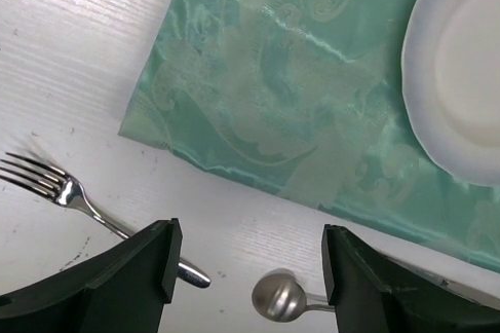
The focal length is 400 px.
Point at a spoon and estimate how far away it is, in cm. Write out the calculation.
Location: (279, 298)
Edges: (286, 273), (296, 319)
Span in pixels = √((296 - 286)² + (319 - 273)²) = 47 px
Physical span ≈ 4.5 cm
Depth = focal length · physical span / span in pixels = 400 · 4.5 / 47 = 38.3 cm
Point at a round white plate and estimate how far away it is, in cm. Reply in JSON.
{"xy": [498, 51], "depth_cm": 33.6}
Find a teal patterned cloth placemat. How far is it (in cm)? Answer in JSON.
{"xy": [270, 84], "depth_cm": 30.7}
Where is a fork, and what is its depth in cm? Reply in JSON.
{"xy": [49, 182], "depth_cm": 30.0}
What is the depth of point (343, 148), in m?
0.34
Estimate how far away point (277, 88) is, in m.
0.31
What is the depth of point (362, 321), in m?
0.10
